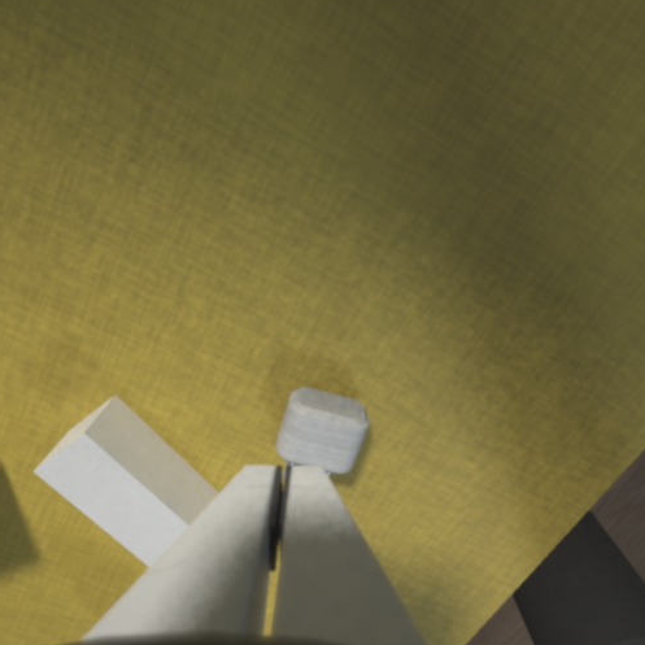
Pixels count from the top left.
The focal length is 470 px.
Operator: What distance is there between the plug at 322,431 and the surface at 317,218?
[A] 3.2 cm [B] 9.5 cm [C] 1.8 cm [D] 5.5 cm
Robot: [B]
Operator: Along the viewing direction, how far away is the surface at 492,559?
[A] 27.3 cm [B] 43.3 cm
Robot: [A]
Operator: Which lies at the greater depth: the surface at 360,497 or the block at 127,480?
[A] the surface at 360,497 [B] the block at 127,480
Robot: [A]
Operator: Does the plug at 322,431 sit beyond the 9.9 cm mark from the camera?
[A] Yes [B] No
Robot: [A]
